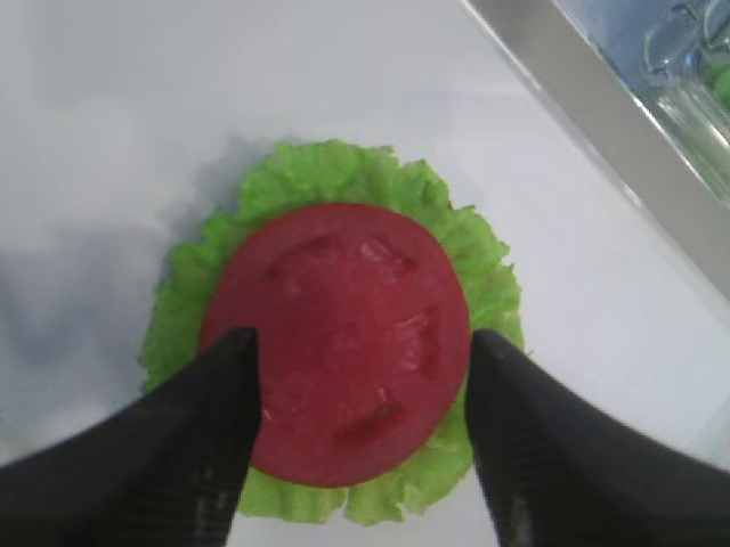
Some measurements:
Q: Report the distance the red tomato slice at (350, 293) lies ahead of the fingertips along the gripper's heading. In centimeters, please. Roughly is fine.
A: roughly 4 cm
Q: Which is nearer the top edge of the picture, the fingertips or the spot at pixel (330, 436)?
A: the fingertips
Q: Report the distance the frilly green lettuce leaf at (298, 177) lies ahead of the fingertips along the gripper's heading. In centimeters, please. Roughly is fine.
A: roughly 6 cm
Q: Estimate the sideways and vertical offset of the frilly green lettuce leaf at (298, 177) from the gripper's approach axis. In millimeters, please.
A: left 20 mm, up 29 mm
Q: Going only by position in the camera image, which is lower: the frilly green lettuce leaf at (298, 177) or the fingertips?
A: the fingertips
